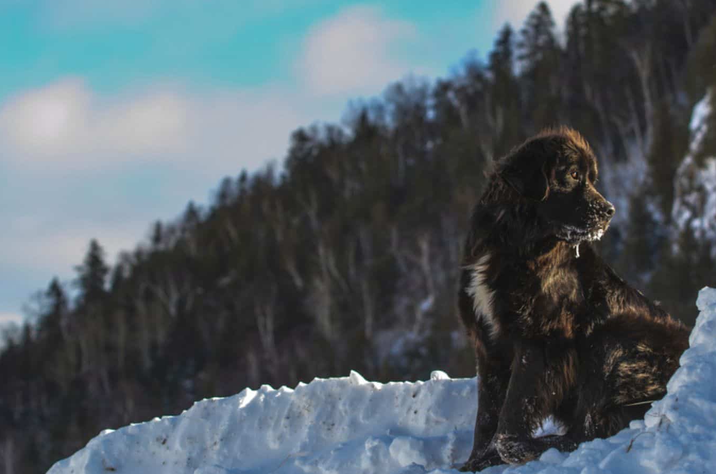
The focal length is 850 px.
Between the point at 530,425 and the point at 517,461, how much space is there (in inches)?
11.5

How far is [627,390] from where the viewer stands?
593cm

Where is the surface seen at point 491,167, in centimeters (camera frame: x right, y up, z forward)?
(107, 56, 678)

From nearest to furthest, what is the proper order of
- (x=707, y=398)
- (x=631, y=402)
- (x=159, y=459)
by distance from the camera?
(x=707, y=398), (x=631, y=402), (x=159, y=459)

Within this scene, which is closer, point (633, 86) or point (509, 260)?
point (509, 260)

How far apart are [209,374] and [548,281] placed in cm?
7015

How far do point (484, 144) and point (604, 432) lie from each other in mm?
70273

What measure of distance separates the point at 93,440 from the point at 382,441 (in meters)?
2.70

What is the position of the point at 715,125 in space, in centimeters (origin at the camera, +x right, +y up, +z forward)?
(2333, 731, 5485)

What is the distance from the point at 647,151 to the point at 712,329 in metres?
60.6

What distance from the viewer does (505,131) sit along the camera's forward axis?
74.1 meters

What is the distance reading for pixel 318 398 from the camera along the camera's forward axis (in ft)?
25.2

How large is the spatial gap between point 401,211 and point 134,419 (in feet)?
97.4

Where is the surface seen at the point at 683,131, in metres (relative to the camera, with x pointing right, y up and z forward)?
(22.94, 7.40, 59.27)

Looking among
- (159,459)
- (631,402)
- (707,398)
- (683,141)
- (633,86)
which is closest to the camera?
(707,398)

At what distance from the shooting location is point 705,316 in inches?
230

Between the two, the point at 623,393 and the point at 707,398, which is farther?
the point at 623,393

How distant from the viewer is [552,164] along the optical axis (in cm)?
639

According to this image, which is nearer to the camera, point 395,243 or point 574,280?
point 574,280

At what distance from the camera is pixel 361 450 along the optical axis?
21.6 feet

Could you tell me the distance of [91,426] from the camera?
7364cm

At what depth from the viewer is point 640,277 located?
175 feet

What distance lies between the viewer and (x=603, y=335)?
609cm
